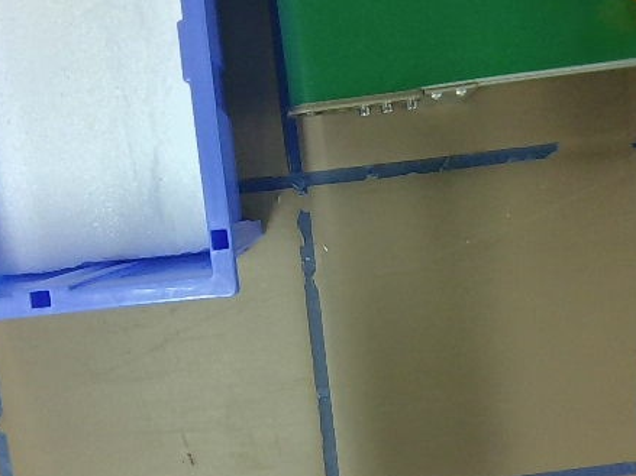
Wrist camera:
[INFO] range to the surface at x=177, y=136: 44.5 cm.
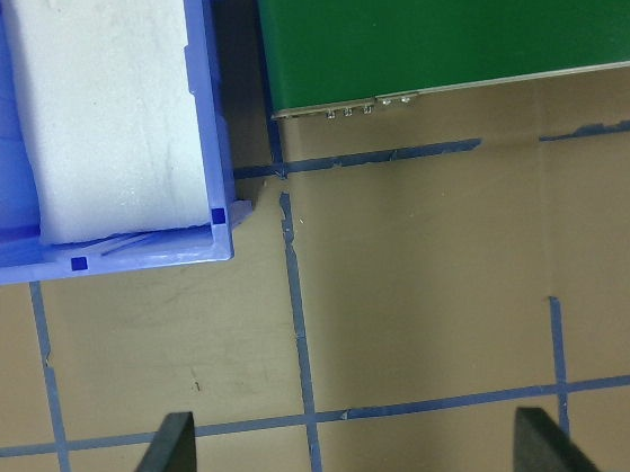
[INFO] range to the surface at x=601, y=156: 47.8 cm.
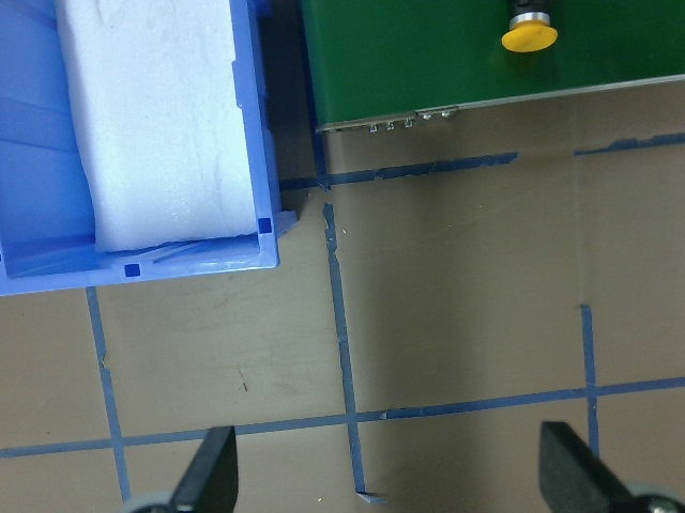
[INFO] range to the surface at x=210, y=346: 49.1 cm.
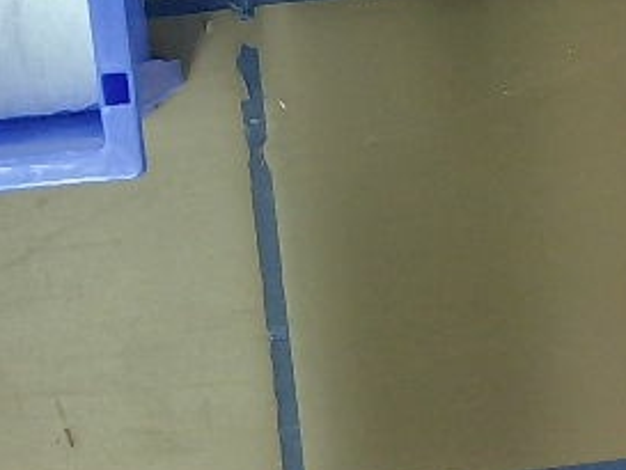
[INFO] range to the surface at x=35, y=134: 40.9 cm.
